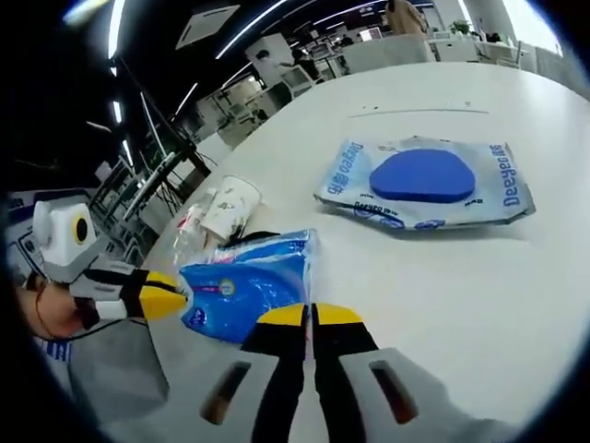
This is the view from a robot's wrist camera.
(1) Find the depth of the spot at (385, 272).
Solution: 13.7 cm
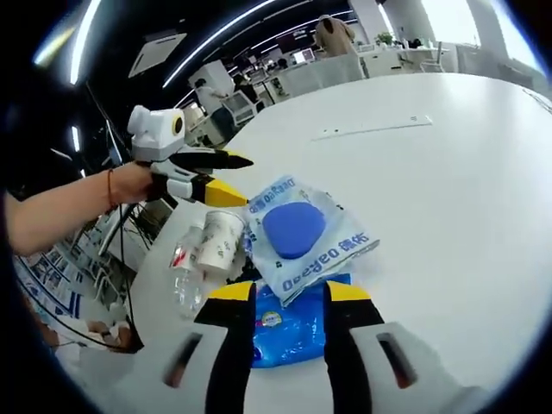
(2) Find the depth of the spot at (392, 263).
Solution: 16.0 cm
